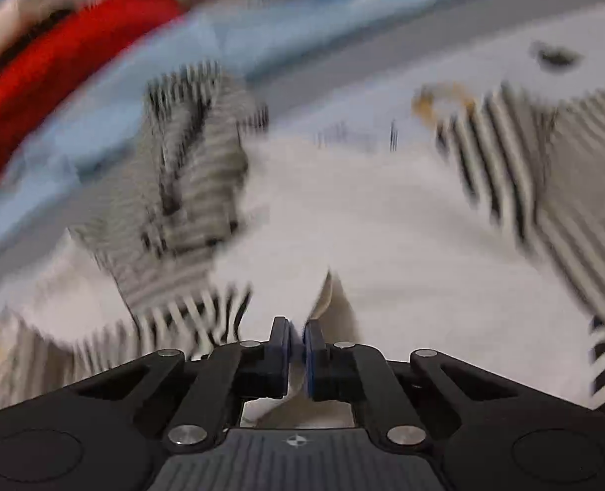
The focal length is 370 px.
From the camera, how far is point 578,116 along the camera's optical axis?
0.781ft

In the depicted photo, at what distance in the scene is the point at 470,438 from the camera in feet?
0.18

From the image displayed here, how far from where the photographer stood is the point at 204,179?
33.2 centimetres

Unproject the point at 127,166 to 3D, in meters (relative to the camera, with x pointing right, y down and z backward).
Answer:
(-0.263, -0.119, -0.509)

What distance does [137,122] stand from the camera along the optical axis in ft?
1.75

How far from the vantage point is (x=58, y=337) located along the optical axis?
0.33m

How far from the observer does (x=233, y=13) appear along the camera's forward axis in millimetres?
498

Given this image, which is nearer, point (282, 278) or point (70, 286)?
point (282, 278)

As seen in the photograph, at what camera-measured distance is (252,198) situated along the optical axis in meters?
0.32

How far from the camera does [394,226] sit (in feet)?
0.82

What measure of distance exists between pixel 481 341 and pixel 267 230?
0.18m

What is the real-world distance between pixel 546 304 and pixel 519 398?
14.5 cm

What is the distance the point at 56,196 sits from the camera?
22.36 inches

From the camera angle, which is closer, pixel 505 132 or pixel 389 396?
pixel 389 396

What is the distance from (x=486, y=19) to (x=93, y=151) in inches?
25.04

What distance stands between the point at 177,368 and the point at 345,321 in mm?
150

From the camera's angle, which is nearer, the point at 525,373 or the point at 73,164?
the point at 525,373

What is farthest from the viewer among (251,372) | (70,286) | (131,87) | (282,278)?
(131,87)

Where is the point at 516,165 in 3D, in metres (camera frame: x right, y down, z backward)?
(0.141, -0.052, -0.213)

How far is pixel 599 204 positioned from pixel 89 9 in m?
0.86

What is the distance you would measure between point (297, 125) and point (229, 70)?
183 millimetres

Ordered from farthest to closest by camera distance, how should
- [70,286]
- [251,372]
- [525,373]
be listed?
[70,286], [525,373], [251,372]

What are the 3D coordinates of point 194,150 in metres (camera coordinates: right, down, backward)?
(-0.119, -0.106, -0.392)
